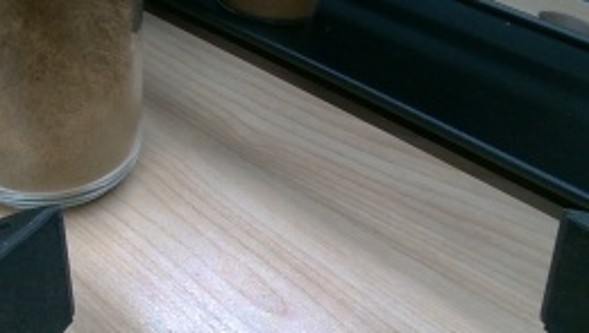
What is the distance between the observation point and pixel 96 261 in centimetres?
13.2

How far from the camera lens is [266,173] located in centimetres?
18.0

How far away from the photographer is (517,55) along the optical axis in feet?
1.009

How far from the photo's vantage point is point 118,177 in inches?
5.89

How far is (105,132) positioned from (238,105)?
85mm

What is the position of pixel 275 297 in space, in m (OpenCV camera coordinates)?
(-0.006, 0.037, 0.137)

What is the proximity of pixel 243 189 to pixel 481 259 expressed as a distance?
0.085 m

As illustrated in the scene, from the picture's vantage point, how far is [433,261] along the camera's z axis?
0.164 m

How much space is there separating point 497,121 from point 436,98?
2.9 centimetres

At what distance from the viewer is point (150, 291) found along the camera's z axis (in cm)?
12.9

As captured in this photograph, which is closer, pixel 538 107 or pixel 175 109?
pixel 175 109

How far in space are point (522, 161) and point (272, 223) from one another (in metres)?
0.116

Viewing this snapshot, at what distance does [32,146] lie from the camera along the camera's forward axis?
12.2cm

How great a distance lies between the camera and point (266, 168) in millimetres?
182

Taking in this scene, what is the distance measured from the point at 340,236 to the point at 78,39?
0.323 feet

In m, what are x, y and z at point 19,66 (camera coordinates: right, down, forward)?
(-0.063, -0.023, 0.110)

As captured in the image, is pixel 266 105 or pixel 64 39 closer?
pixel 64 39

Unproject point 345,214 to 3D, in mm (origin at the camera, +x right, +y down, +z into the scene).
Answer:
(17, 17, 173)

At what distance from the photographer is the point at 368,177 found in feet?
0.632

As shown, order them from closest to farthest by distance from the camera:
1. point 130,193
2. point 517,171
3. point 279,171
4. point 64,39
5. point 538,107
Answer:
point 64,39
point 130,193
point 279,171
point 517,171
point 538,107

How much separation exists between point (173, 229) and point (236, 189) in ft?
0.097

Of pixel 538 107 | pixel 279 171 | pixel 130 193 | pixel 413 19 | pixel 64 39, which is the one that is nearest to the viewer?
pixel 64 39

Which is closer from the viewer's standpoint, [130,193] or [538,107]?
[130,193]
